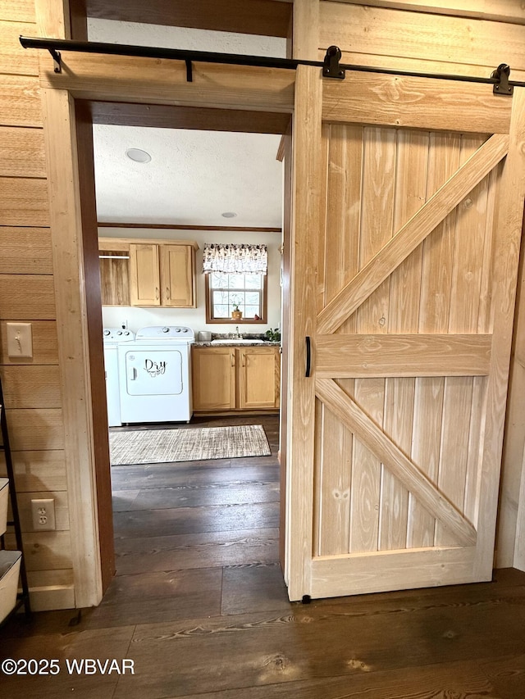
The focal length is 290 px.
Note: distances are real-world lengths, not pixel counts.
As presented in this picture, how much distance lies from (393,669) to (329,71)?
214cm

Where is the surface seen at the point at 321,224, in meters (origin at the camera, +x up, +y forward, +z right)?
(0.49, 1.14, 0.23)

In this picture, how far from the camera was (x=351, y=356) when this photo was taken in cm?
119

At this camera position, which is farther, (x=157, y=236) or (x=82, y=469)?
(x=157, y=236)

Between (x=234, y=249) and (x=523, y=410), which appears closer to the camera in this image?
(x=523, y=410)

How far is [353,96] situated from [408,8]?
0.41m

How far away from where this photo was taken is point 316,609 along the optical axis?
124 cm

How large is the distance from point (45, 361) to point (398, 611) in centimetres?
178

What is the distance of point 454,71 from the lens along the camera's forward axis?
1.16 metres

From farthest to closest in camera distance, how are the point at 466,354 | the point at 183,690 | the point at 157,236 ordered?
the point at 157,236
the point at 466,354
the point at 183,690

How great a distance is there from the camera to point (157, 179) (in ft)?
8.93

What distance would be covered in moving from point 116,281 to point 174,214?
1170mm

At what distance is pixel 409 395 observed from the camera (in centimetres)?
126

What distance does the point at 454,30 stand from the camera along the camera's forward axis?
1.14 m

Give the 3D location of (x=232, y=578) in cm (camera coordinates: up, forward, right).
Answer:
(-108, 138, -14)

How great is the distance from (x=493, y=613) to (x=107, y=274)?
4.52m

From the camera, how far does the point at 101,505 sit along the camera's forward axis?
1301 millimetres

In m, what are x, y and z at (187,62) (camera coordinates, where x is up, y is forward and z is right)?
(1.00, 1.02, -0.26)

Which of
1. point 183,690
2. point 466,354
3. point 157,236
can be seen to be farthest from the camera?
point 157,236

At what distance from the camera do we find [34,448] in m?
1.18

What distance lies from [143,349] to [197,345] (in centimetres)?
63

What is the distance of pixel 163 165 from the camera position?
246cm
